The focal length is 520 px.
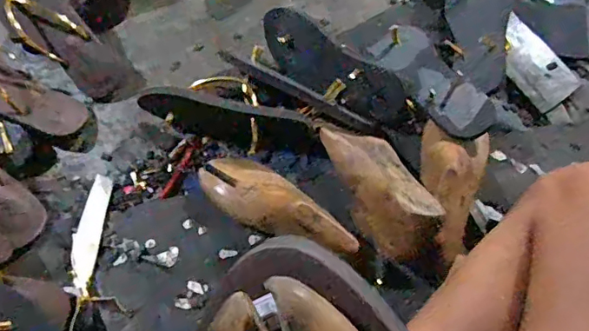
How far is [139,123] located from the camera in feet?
2.407

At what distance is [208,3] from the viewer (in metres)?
0.831

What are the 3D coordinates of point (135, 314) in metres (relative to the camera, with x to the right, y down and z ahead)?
(-0.183, 0.172, 0.607)

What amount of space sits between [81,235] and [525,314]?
0.509 metres

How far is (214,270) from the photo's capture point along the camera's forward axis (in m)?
0.624

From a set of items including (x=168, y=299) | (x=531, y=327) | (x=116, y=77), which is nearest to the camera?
(x=531, y=327)

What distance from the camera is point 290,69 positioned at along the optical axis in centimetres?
71.0

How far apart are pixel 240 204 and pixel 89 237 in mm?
193

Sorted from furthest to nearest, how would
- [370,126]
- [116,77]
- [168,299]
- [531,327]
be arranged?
1. [116,77]
2. [370,126]
3. [168,299]
4. [531,327]

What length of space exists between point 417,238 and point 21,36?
0.589 metres

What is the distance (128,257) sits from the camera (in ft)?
2.093

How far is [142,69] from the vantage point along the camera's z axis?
783 millimetres

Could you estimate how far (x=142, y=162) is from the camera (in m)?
0.713

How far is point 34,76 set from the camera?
73.4 cm

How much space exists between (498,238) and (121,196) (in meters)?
0.469

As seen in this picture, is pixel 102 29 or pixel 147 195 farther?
pixel 102 29

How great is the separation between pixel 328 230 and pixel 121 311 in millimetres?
260

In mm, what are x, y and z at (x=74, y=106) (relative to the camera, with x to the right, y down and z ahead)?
(-310, -84, 739)

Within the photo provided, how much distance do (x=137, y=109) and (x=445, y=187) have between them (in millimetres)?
436

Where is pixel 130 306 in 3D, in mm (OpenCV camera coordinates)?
(-190, 163, 612)

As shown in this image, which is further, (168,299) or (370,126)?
(370,126)

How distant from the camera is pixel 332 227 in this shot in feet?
1.875

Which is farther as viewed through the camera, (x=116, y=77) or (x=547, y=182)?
(x=116, y=77)
